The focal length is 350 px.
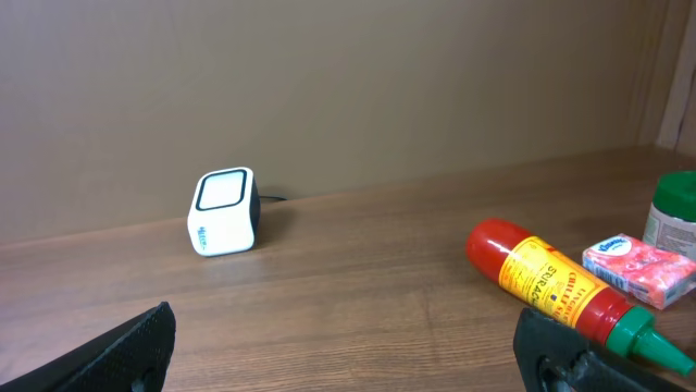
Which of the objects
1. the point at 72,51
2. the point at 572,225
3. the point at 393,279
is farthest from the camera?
the point at 72,51

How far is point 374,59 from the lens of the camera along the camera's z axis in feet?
1.79

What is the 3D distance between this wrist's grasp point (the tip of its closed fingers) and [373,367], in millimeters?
234

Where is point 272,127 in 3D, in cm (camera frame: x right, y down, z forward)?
(-12.0, -11.1, 58.7)

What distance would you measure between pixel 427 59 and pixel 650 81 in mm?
373

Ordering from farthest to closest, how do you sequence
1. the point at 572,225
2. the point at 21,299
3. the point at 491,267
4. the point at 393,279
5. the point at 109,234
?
the point at 109,234, the point at 21,299, the point at 572,225, the point at 393,279, the point at 491,267

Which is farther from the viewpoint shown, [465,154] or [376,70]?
[465,154]

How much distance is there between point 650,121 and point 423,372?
2.046ft

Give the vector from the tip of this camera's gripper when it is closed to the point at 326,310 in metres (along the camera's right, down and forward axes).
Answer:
(-0.018, 0.087, 0.276)

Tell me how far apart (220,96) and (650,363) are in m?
0.60

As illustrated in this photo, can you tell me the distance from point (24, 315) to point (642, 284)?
69.1 centimetres

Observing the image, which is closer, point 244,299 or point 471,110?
point 244,299

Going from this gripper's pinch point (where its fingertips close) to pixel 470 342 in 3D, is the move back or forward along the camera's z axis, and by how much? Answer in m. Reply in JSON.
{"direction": "forward", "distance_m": 0.212}

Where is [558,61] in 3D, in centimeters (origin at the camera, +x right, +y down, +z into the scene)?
(34.1, -21.2, 55.6)

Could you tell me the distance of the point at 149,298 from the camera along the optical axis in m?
0.44

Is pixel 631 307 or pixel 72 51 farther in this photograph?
pixel 72 51

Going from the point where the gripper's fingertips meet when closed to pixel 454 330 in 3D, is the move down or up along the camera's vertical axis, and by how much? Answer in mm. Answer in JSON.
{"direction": "down", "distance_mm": 89}

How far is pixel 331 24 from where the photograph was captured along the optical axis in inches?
20.60

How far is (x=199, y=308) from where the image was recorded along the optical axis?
0.41 metres

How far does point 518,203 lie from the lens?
507mm

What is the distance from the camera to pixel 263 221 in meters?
0.58

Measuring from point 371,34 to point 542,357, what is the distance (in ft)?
1.74

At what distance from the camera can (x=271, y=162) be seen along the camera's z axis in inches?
24.16

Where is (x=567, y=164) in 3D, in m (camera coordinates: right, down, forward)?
(0.377, -0.051, 0.593)

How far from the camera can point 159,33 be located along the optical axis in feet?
1.71

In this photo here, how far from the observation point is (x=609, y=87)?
576 mm

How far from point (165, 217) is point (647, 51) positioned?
33.81 inches
